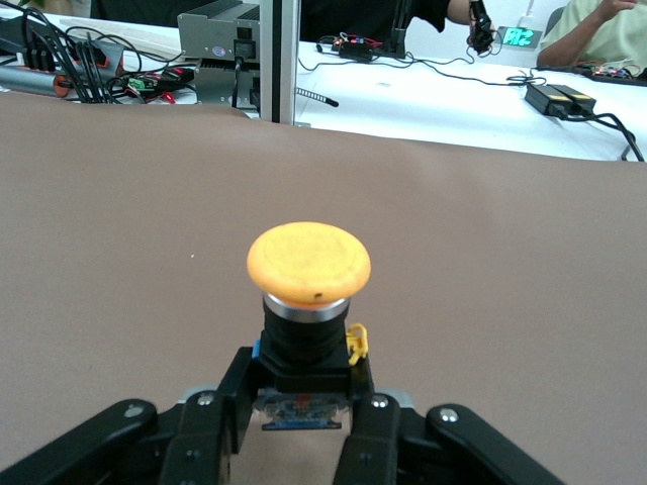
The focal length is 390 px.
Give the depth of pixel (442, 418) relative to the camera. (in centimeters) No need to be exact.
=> 11 centimeters
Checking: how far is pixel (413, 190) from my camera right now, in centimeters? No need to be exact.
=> 41 centimeters
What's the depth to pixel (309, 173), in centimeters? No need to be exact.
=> 42 centimeters
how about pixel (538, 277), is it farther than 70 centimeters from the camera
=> no
